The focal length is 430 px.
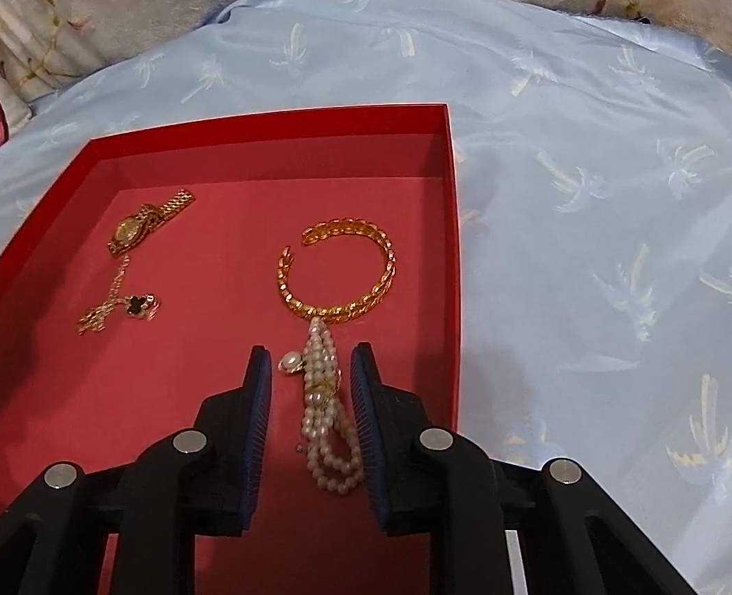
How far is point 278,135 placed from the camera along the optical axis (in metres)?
0.229

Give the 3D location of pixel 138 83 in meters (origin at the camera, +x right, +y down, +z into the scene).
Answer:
(-0.222, -0.210, 0.341)

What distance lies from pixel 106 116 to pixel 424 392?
1.226ft

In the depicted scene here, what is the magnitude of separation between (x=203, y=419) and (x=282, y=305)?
117mm

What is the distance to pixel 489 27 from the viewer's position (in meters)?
0.263

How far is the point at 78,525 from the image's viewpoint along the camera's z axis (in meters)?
0.054

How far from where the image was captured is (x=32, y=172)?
11.96 inches

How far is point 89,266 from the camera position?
233 millimetres

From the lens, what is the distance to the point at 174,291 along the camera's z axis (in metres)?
0.213

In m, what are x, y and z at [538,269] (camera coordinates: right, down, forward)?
(0.085, -0.012, 0.198)

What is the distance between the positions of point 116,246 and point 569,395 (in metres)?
0.260

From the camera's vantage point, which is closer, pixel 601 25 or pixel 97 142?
pixel 97 142

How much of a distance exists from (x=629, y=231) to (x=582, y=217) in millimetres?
29

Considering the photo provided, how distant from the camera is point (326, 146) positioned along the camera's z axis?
23.3 centimetres

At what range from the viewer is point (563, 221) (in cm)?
21.2

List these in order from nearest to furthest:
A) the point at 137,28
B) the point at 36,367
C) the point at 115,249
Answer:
the point at 36,367
the point at 115,249
the point at 137,28

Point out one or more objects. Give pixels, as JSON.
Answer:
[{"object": "open gold chain-link cuff", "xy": [342, 274]}]

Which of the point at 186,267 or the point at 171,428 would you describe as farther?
the point at 186,267
